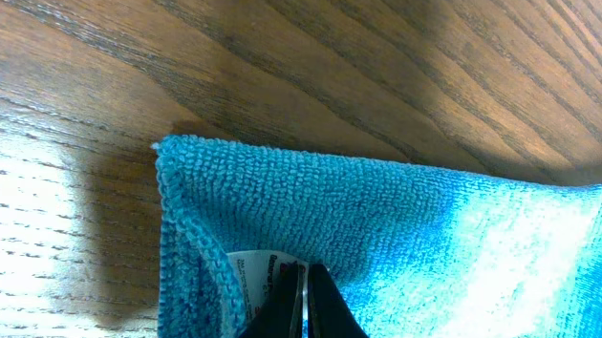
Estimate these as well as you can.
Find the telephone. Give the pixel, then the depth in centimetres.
No telephone visible
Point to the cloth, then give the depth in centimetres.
396,246, 10.6 centimetres
